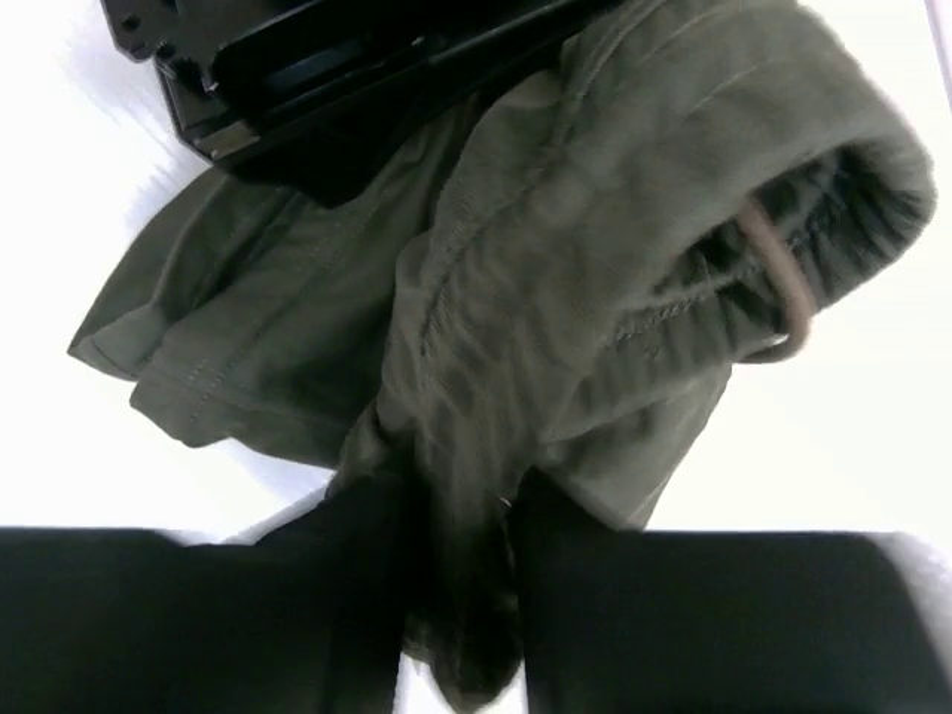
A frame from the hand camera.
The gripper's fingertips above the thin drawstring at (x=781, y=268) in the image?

no

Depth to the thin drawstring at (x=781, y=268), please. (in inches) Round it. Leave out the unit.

5

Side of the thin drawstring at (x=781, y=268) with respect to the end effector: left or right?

right

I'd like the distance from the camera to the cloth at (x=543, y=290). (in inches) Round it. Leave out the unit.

4

